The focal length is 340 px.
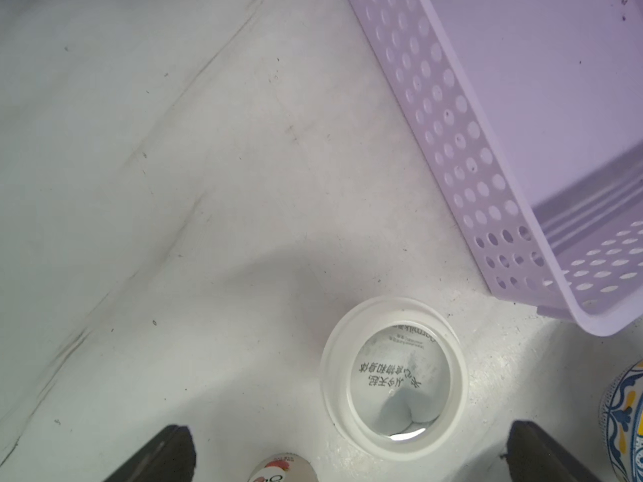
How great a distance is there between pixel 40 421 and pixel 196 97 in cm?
20.2

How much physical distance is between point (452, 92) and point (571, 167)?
148mm

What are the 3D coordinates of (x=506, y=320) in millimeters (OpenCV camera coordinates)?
(136, 55, 239)

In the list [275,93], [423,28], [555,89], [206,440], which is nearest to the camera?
[423,28]

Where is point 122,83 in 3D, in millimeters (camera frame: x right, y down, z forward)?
(-125, -93, 220)

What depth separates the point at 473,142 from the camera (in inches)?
7.25

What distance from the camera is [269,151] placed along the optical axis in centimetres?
22.7

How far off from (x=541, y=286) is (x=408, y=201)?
96 mm

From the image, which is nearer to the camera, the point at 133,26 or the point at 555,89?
the point at 133,26

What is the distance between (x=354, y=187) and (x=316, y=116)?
53mm

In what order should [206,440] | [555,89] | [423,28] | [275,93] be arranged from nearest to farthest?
[423,28]
[206,440]
[275,93]
[555,89]

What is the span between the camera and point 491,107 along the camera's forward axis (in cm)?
25.1

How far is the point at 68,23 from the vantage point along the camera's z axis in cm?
22.0

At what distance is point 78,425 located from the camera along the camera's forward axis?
0.199 m

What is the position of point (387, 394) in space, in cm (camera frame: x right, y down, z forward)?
(3.1, 6.7, 15.3)

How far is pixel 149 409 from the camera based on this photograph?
20.4cm

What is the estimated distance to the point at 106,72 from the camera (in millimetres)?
220

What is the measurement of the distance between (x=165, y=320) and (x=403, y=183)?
178 mm

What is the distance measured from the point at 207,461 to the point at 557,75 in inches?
14.31

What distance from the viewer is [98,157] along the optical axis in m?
0.214

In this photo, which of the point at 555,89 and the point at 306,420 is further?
the point at 555,89

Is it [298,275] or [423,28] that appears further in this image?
[298,275]

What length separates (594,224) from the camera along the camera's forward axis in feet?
0.833
